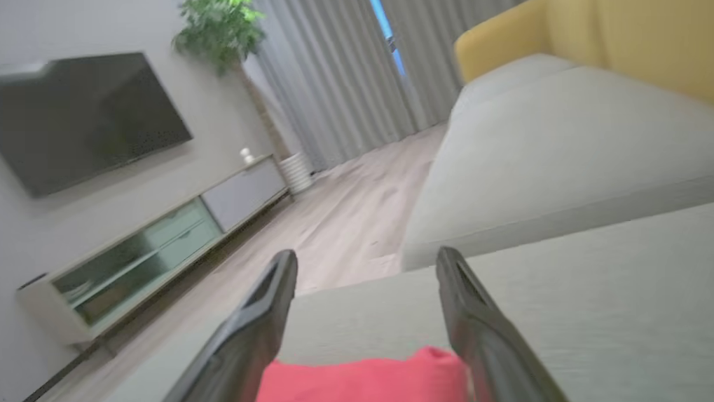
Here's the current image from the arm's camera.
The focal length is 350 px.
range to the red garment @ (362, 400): 19 cm
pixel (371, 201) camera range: 216 cm
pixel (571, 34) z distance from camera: 157 cm
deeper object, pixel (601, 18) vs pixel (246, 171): Pixel (246, 171)
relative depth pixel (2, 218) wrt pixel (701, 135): 124 cm
